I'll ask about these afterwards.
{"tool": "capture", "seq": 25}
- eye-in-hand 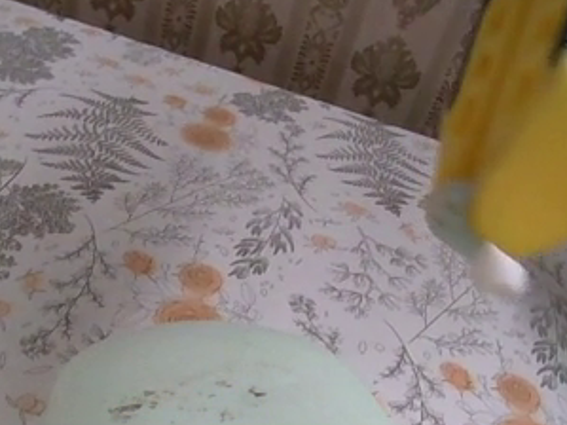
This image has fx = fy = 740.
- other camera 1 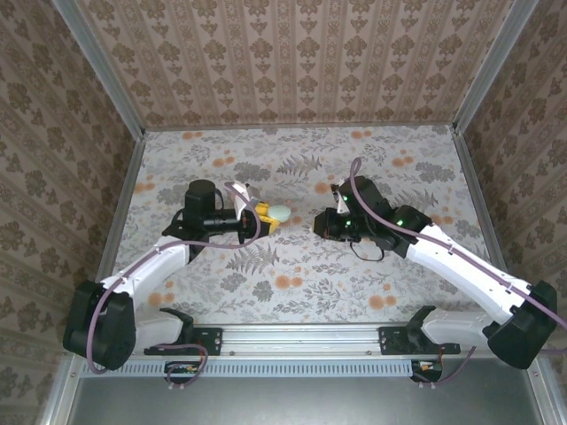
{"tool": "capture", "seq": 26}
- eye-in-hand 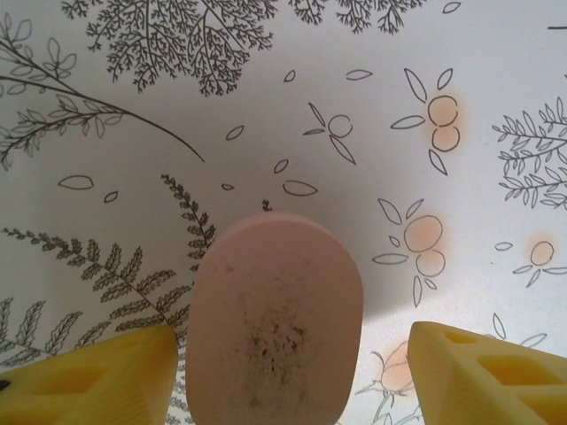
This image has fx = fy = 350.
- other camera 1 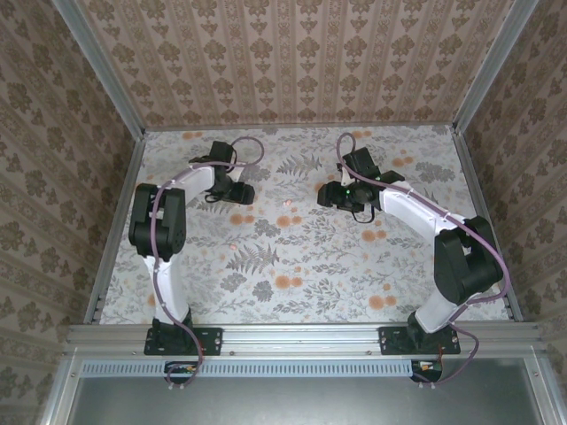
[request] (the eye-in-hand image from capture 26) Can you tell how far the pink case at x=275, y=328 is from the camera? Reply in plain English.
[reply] Roughly 0.076 m from the viewpoint.
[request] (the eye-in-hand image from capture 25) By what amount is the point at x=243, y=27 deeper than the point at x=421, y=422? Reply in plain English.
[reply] My estimate is 0.352 m.
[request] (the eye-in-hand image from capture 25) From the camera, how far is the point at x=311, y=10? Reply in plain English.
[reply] Around 0.734 m.
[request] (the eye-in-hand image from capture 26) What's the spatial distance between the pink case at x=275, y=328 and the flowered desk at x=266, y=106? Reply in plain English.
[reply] ~0.058 m
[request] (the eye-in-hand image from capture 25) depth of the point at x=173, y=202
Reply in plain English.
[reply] The depth is 0.510 m.
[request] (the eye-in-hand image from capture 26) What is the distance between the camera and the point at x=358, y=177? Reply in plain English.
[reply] It's about 0.101 m away.
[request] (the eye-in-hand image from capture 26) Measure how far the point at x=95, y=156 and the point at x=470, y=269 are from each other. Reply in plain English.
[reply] roughly 0.116 m
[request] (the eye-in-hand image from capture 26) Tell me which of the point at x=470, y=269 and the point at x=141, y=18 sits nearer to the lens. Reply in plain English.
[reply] I'd say the point at x=141, y=18.
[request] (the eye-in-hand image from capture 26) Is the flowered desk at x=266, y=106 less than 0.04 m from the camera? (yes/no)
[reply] no
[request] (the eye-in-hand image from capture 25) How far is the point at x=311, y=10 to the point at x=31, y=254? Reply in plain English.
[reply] Approximately 0.415 m.
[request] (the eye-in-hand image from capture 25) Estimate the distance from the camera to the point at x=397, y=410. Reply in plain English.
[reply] Maybe 0.404 m.
